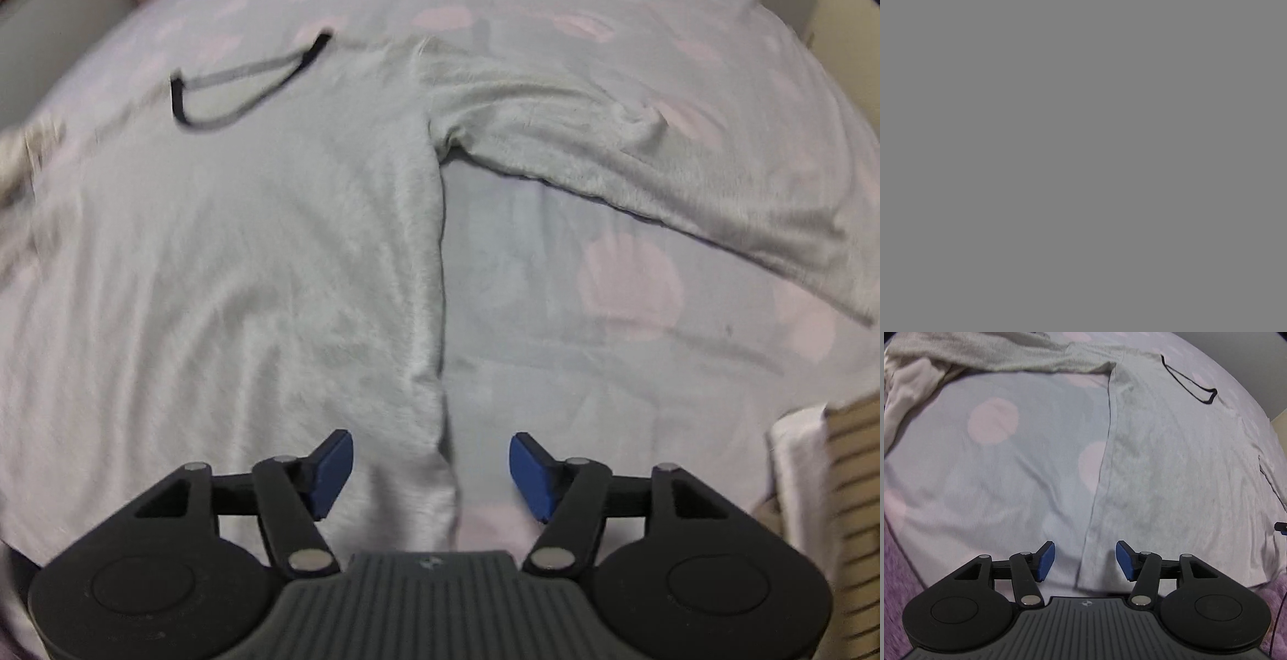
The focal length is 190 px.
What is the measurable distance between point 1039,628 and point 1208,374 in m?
0.876

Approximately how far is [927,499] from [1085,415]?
0.199 meters

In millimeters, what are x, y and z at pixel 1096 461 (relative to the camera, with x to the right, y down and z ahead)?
(9, -41, 194)

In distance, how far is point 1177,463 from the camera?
231 millimetres

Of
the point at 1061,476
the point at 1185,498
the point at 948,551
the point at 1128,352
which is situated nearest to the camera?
the point at 948,551

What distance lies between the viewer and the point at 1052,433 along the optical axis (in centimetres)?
19.1

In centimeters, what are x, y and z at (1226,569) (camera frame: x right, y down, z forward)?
(19.7, 9.8, 20.0)

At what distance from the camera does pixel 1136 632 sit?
45 millimetres

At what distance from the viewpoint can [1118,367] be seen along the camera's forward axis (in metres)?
0.281

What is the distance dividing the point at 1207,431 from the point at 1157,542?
0.882 feet

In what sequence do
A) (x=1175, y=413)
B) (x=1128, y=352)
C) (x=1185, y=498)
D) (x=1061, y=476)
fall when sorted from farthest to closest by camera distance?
(x=1128, y=352), (x=1175, y=413), (x=1185, y=498), (x=1061, y=476)

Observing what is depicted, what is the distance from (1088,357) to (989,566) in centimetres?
35.8

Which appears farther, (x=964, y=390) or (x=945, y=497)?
(x=964, y=390)

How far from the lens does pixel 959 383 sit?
0.182 m

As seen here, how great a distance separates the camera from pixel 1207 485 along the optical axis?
0.778ft

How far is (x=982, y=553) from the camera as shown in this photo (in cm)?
13.4

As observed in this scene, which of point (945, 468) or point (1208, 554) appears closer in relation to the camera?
point (945, 468)

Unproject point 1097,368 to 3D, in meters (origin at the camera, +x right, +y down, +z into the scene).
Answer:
(0.016, -0.221, 0.257)

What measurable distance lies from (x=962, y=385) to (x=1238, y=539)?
18.82 inches

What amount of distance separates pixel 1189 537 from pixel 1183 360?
632 millimetres

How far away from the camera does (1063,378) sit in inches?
9.10

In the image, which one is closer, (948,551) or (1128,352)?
(948,551)

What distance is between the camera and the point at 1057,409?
20.5 centimetres
